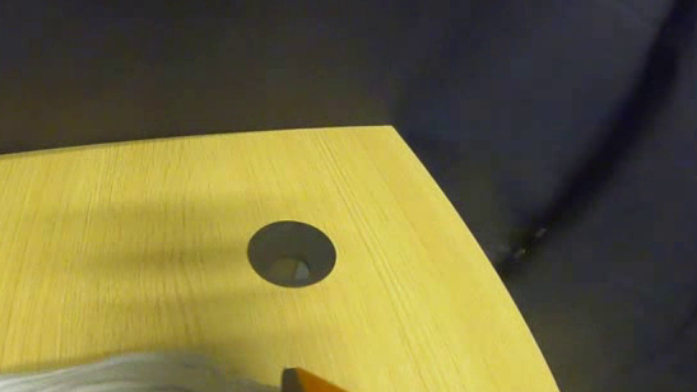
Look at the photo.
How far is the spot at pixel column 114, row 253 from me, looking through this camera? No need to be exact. About 26 centimetres from the camera.
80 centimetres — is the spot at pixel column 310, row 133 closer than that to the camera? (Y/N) Y
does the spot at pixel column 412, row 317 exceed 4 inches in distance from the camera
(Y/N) Y
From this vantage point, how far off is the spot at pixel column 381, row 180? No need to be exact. About 37 centimetres from the camera.
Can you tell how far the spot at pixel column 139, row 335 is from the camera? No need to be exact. It's about 22 centimetres away.
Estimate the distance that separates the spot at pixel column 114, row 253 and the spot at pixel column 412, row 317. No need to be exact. I get 22 centimetres.
